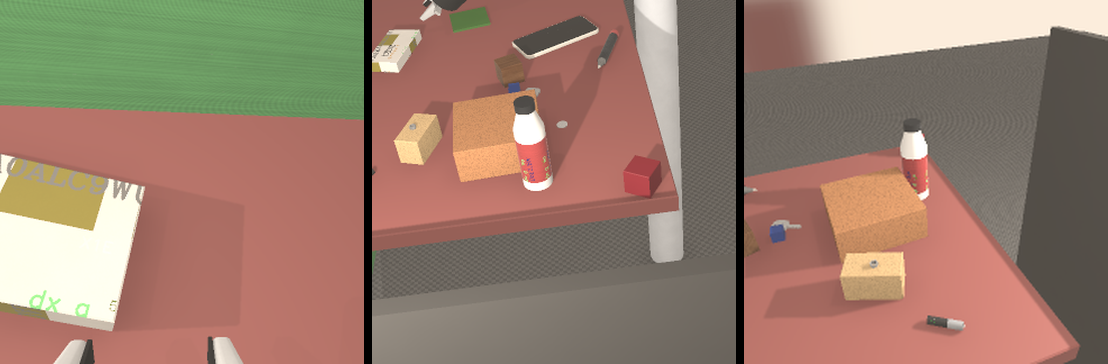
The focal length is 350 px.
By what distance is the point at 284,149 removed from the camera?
0.796 feet

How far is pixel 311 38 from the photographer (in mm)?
469

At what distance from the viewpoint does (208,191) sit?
21.1cm

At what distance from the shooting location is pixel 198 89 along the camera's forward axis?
518mm

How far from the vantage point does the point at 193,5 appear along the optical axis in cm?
40.4

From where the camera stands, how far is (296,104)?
0.578 meters

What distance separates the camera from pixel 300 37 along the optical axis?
464 millimetres
